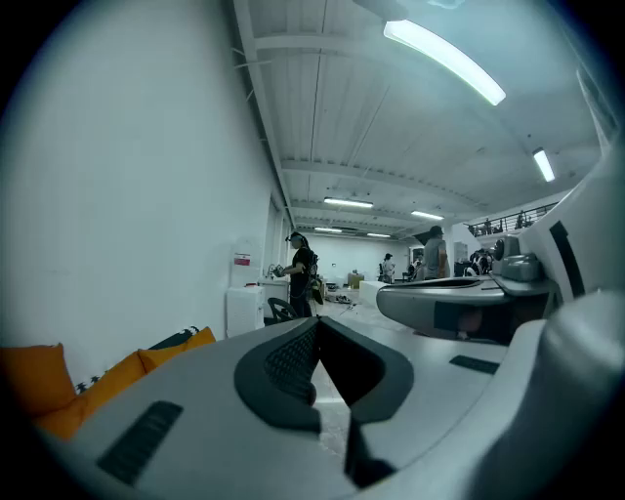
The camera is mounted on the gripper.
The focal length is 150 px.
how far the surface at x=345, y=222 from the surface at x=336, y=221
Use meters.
Approximately 0.292 meters.

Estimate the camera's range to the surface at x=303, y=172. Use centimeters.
257.8 centimeters, roughly.

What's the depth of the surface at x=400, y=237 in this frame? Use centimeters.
Approximately 481.5 centimeters.

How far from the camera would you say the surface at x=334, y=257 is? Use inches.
Estimated at 191.1 inches.

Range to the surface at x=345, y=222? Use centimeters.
It's 475.5 centimeters away.

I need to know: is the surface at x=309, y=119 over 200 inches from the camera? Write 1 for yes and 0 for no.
0

